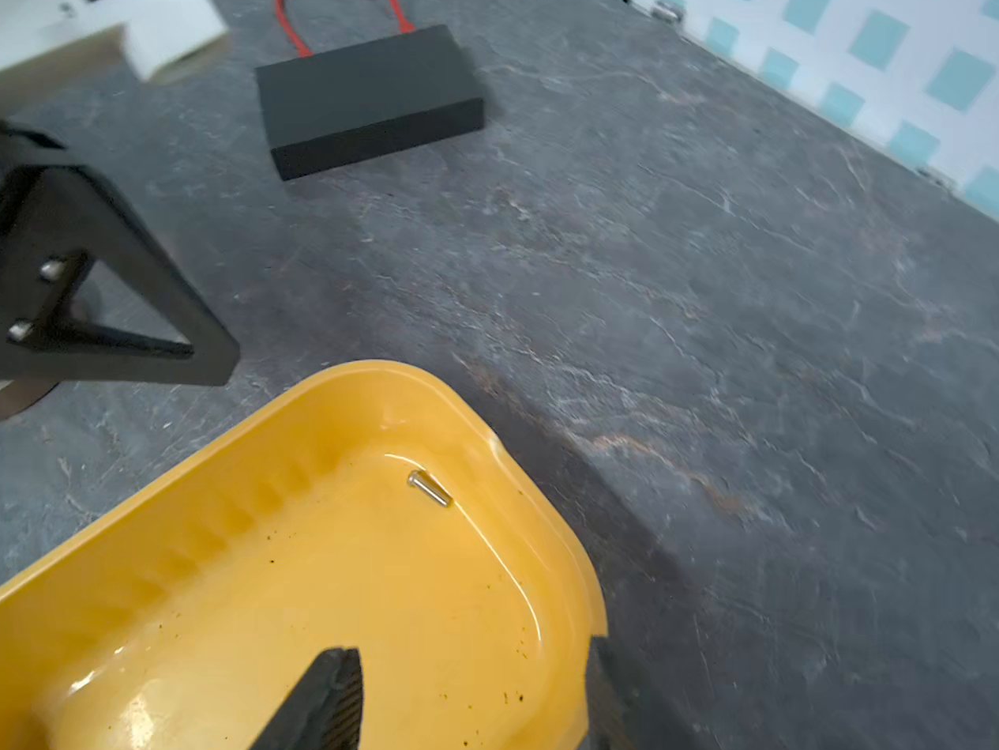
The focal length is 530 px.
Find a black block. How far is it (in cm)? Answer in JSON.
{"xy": [362, 101], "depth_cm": 39.6}
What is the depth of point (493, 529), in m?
0.26
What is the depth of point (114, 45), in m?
0.16
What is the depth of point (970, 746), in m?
0.21
